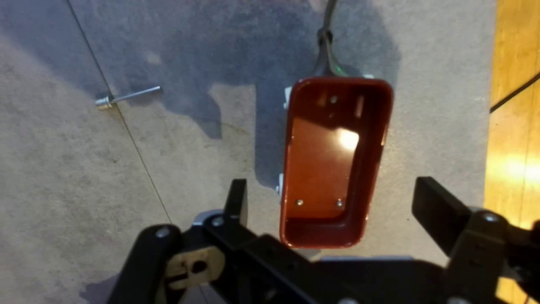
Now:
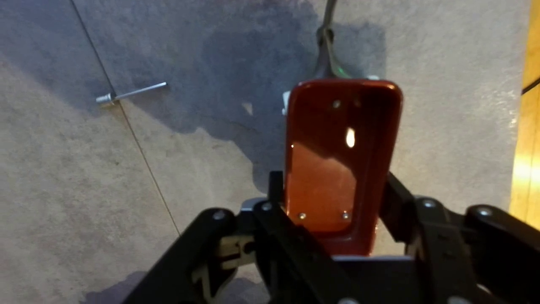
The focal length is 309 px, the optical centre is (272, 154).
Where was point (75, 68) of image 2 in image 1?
[76, 73]
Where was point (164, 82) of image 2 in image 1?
[158, 86]
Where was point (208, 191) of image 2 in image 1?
[200, 187]
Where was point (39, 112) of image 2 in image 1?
[42, 114]
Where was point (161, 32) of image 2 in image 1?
[155, 40]
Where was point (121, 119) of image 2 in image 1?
[118, 120]
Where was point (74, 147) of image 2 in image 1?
[75, 146]
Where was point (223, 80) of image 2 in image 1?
[213, 84]
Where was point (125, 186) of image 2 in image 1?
[122, 183]
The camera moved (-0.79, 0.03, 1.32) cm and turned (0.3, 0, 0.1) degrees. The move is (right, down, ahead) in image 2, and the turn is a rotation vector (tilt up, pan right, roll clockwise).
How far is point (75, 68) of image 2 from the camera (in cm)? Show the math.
Same point in image 1: (76, 73)
Lens distortion: small
Without the rotation = (76, 73) rotated by (-0.3, 0, -0.1) degrees = (76, 75)
Disparity in y = 75 − 68 = 7 px, too small to triangulate
Depth by eye ≈ 16.4 cm
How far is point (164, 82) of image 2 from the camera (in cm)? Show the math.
Same point in image 1: (158, 86)
Lens distortion: small
Without the rotation = (158, 86) rotated by (-0.3, 0, -0.1) degrees = (158, 88)
Disparity in x = 158 − 164 = -6 px, too small to triangulate
Depth by eye ≈ 16.7 cm
